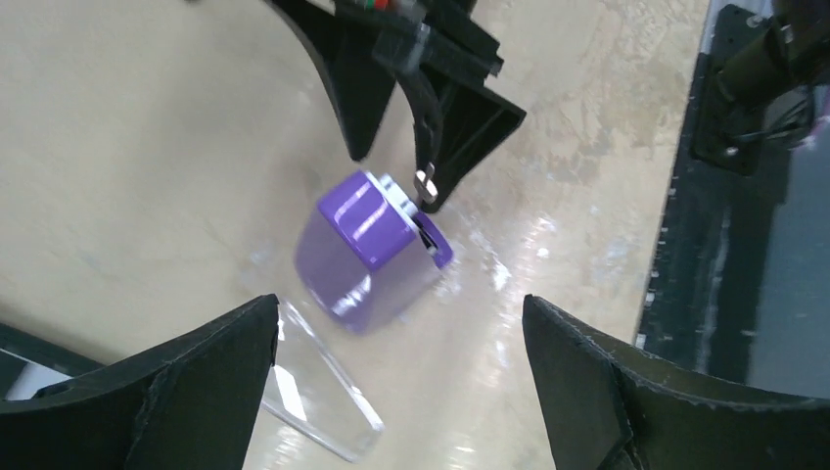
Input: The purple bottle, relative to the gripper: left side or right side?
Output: Left.
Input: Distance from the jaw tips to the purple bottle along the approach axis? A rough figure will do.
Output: 28 mm.
